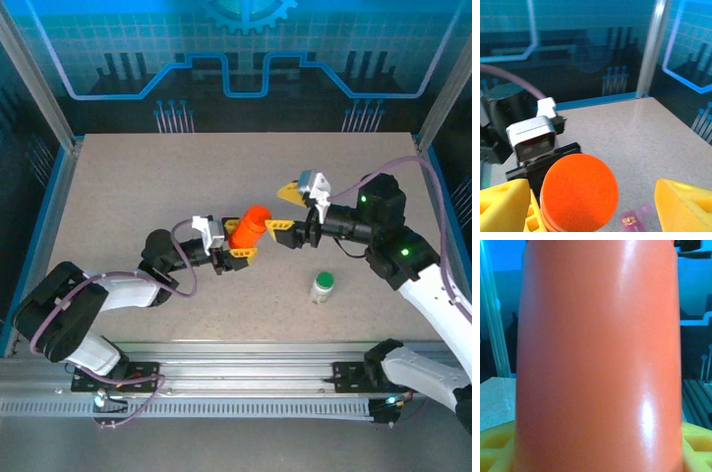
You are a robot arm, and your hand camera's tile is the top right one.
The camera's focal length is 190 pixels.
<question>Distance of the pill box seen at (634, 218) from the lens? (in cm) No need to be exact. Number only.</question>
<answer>42</answer>
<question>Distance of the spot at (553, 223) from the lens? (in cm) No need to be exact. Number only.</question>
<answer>11</answer>
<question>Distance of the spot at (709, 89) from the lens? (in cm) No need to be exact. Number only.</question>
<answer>65</answer>
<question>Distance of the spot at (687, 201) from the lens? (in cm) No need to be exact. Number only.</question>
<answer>7</answer>
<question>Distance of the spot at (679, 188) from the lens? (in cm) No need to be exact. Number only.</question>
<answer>8</answer>
